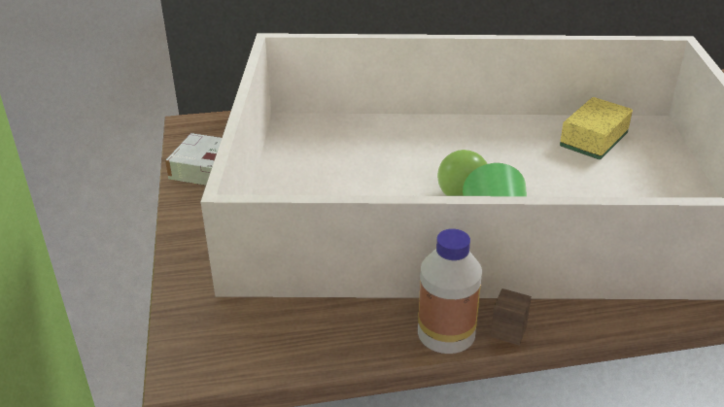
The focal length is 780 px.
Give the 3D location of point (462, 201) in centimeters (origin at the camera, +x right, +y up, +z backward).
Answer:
(9.5, 0.2, -73.6)

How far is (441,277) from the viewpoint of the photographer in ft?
2.279

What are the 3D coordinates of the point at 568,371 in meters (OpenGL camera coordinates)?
(0.434, -0.352, -1.620)

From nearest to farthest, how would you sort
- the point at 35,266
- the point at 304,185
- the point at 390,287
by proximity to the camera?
the point at 390,287, the point at 304,185, the point at 35,266

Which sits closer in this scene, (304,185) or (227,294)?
(227,294)

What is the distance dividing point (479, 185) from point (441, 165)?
0.074 m

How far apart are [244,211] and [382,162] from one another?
1.008 feet

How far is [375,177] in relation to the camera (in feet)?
3.225

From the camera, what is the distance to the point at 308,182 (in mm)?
975

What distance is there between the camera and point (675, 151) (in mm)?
1030

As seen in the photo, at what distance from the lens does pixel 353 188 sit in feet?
3.156

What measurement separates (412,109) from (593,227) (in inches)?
16.82

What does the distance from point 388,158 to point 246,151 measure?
200 millimetres

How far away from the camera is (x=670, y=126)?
3.553 ft

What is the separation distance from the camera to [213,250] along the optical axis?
0.772 meters

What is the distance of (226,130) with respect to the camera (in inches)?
33.41

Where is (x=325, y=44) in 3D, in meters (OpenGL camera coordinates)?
(-0.050, 0.218, -1.058)

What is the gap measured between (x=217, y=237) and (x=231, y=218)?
0.029m

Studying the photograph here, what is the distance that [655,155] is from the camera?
1.020 metres

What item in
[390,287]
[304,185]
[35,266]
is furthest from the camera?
[35,266]

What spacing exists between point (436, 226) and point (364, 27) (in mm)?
771
